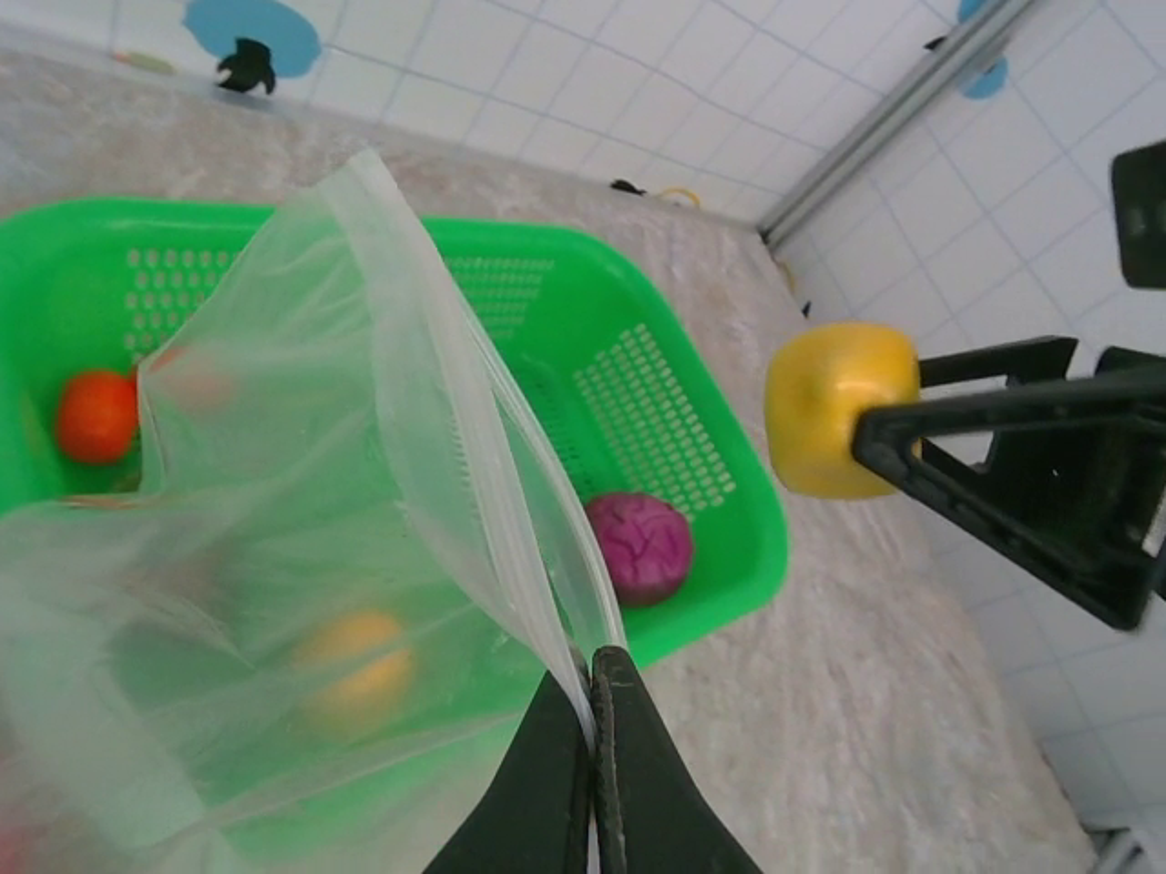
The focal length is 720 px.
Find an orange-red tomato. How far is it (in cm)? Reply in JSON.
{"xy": [99, 401], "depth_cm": 30.6}
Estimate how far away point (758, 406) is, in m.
0.67
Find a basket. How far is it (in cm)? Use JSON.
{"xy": [102, 277], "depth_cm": 30.2}
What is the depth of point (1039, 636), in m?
0.70
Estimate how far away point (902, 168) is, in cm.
80.4
